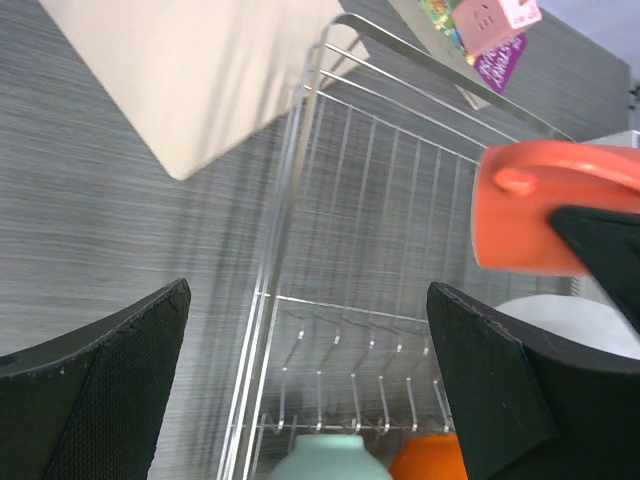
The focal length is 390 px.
Input: Tell me the x, y, z offset in metres from the gripper's fingertips to the orange-red mug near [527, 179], along camera axes x right, y down, z forward.
Output: (0.112, -0.051, 0.057)
